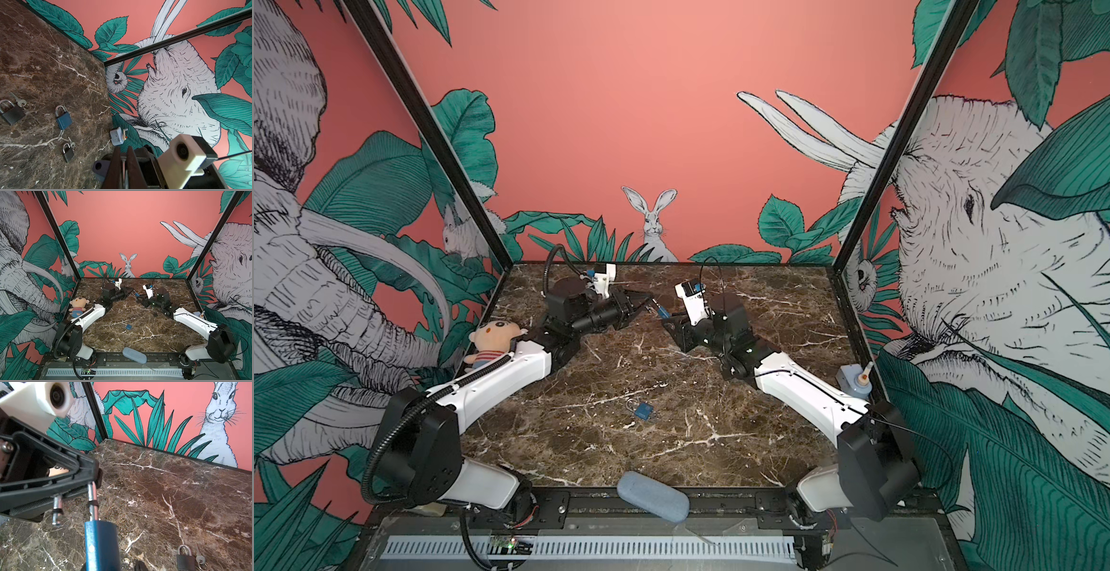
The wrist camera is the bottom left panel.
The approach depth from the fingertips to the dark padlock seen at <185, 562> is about 11.5 centimetres.
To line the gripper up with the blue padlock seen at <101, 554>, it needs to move 0.5 centimetres to the left.
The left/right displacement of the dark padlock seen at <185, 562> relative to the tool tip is 15.2 centimetres to the right.
